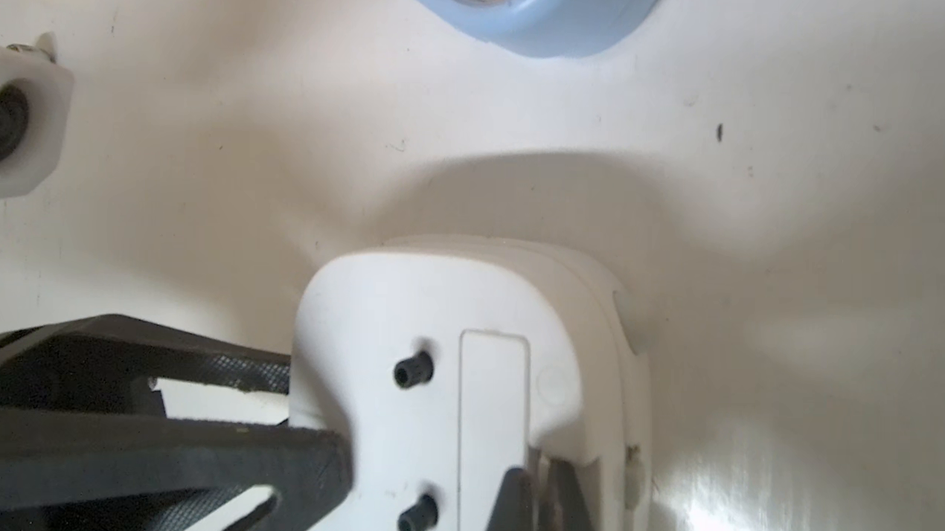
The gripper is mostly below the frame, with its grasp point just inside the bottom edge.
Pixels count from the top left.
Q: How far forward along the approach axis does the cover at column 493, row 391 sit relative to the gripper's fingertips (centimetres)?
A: Roughly 1.4cm ahead of the tips.
